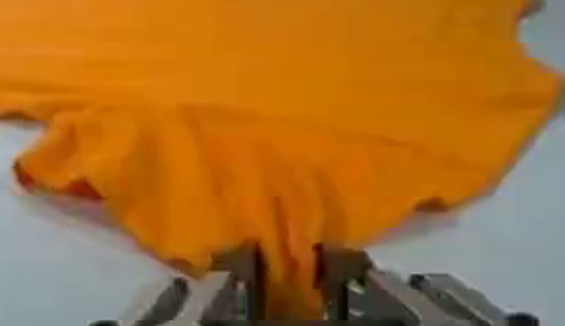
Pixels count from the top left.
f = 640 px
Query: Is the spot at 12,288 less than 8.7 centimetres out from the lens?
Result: no
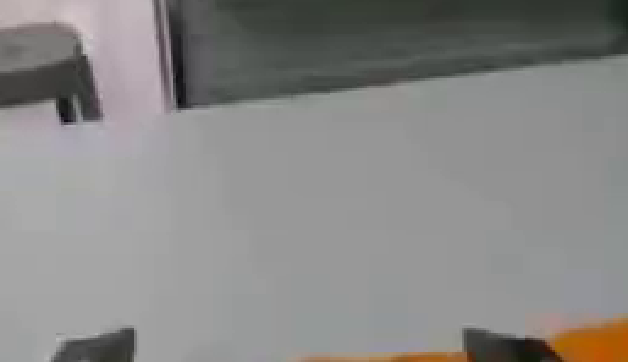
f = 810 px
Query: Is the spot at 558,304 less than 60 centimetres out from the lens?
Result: yes
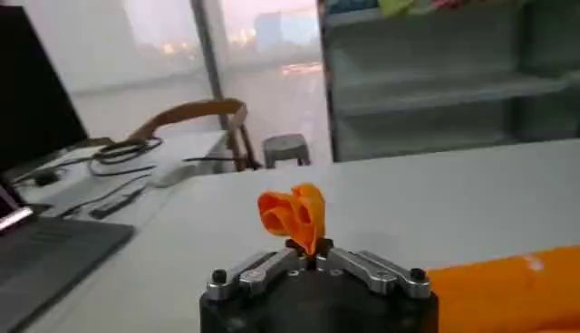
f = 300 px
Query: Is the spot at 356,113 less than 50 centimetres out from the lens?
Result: no
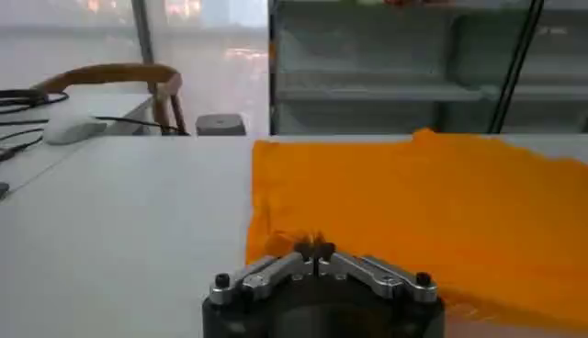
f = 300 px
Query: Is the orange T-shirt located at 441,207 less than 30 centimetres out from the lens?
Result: no
